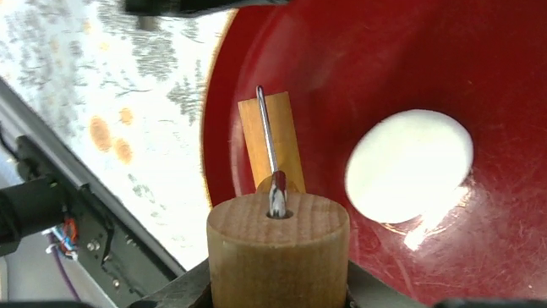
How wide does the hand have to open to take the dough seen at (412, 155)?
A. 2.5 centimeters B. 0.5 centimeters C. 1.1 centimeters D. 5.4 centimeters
D
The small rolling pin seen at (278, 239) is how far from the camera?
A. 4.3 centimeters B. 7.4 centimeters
B
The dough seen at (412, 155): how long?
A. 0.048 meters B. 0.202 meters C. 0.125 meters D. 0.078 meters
D
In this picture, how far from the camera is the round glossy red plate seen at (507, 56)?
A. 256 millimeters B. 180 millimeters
B
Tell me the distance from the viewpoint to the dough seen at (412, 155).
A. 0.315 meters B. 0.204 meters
B
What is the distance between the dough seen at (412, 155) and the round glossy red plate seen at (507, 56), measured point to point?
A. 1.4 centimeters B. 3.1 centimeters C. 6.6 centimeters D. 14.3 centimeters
C
